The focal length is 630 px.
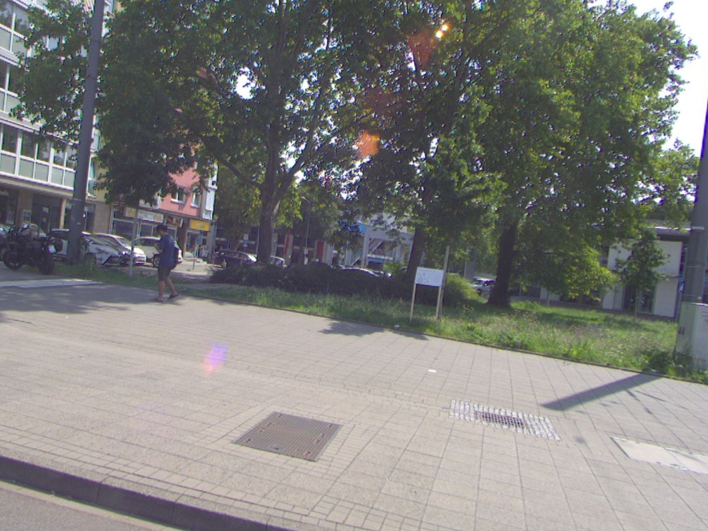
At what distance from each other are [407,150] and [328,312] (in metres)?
13.0

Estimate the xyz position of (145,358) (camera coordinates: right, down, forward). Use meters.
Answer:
(-2.66, 1.14, 7.69)

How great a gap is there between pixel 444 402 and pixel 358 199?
88.7 ft

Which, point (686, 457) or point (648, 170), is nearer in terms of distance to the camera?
point (686, 457)

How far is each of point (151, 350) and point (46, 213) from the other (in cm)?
2859

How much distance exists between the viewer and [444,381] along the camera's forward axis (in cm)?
905

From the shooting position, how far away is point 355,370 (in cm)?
895

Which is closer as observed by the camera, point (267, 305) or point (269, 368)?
point (269, 368)

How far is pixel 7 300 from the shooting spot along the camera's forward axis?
10.9 meters

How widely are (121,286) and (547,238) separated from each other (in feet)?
93.5

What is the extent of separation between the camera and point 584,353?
13.6 meters

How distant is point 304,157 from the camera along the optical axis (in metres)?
28.9

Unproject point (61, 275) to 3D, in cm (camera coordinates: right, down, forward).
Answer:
(-789, 27, 1597)

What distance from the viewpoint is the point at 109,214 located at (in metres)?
38.6

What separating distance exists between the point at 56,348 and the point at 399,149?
805 inches

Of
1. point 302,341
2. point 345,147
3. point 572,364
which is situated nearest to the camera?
point 302,341

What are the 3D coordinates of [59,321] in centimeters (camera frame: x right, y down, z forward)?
(-475, 87, 955)

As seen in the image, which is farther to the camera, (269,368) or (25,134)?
(25,134)

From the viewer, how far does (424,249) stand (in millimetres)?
38479

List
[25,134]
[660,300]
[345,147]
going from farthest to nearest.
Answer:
1. [660,300]
2. [345,147]
3. [25,134]

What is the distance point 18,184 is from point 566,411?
28.2 metres

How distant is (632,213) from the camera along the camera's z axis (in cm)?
3495

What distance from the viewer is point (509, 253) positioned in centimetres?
3839
